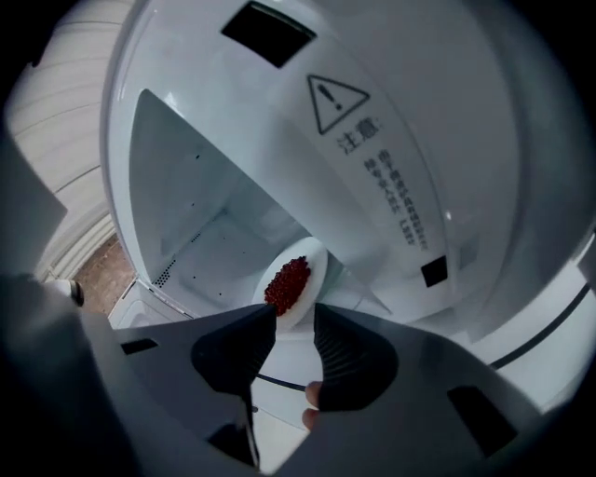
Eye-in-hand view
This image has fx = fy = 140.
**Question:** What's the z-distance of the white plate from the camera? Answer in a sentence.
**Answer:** It's roughly 18.5cm from the lens.

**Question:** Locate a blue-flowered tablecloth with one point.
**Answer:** I can't answer that: there isn't a blue-flowered tablecloth in the photo.

